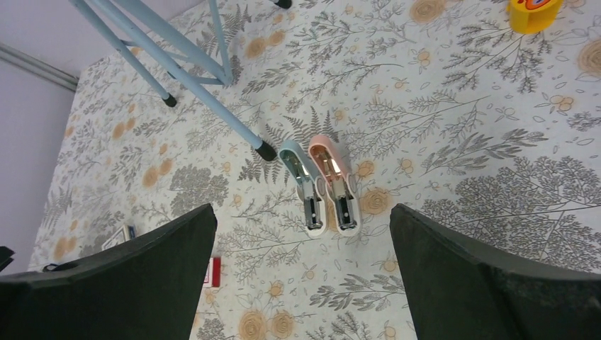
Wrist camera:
> What distance is there between the spot at (579, 66) and the spot at (59, 103) (inches)? A rough figure will do. Answer in JSON.
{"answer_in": 42}
> Judge whether the spot at (219, 200) lies more than 7.4 inches away from the camera. Answer in JSON.
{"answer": true}
> Check: the spot at (483, 94) nearer than 26 inches to camera? Answer in JSON.
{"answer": true}
